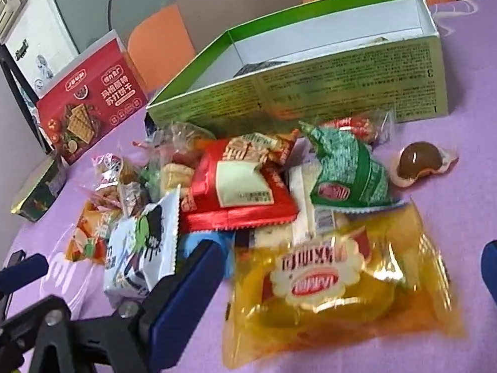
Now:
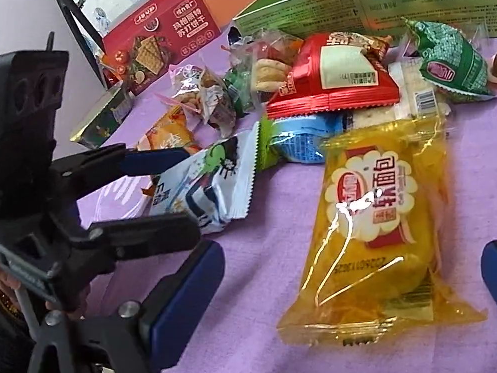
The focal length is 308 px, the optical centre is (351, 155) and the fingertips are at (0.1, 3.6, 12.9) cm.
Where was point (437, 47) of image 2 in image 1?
[331, 161]
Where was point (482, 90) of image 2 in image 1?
[382, 201]
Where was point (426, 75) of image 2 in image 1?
[318, 198]
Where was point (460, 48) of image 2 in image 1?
[355, 162]
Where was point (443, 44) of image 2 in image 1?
[337, 158]
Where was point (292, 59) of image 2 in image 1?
[196, 167]
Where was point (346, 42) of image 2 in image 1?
[242, 154]
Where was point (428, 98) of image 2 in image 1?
[326, 213]
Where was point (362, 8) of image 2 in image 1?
[266, 101]
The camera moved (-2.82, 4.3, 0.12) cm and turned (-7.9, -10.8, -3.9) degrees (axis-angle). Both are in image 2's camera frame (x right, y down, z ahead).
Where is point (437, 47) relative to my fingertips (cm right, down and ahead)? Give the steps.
Match in image 1: (331, 161)
Lens distortion: too large to triangulate
Depth ≈ 16.4 cm
Right of the camera ≈ 5.0 cm
Down from the camera ≈ -6.2 cm
Offset = (right, down, depth) - fingertips = (5.0, -6.2, 16.4) - (0.1, 3.6, 12.9) = (4.9, -9.8, 3.5) cm
Is that point where the fingertips would close? no
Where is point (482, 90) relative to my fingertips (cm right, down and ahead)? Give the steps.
Match in image 1: (382, 201)
Lens distortion: too large to triangulate
Depth ≈ 16.8 cm
Right of the camera ≈ 7.8 cm
Down from the camera ≈ -3.9 cm
Offset = (right, down, depth) - fingertips = (7.8, -3.9, 16.8) - (0.1, 3.6, 12.9) = (7.7, -7.5, 3.9) cm
Is that point where the fingertips would close? no
